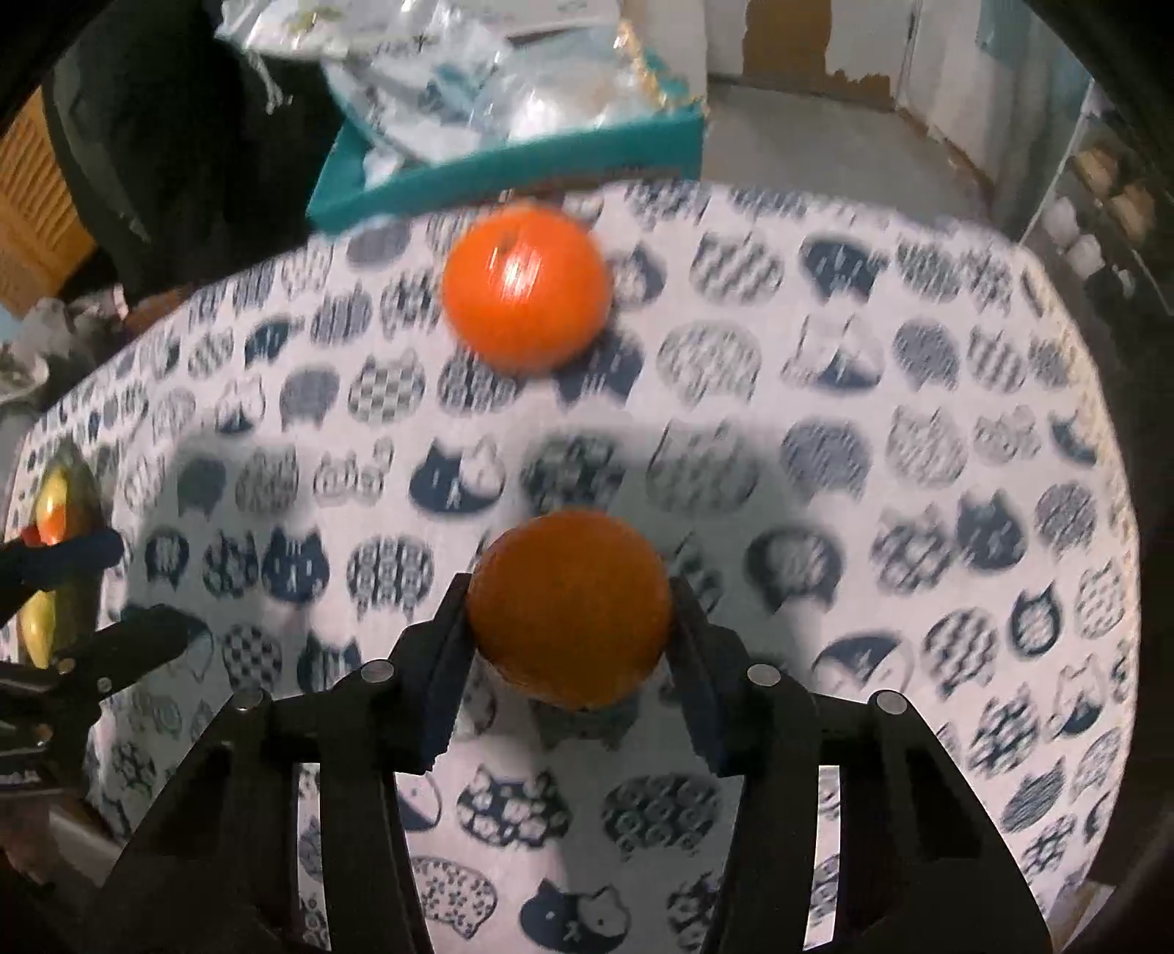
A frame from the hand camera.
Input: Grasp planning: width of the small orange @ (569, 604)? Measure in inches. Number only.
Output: 1.8
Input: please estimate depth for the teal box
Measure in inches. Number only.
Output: 11.5
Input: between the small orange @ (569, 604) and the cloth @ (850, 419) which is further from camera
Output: cloth
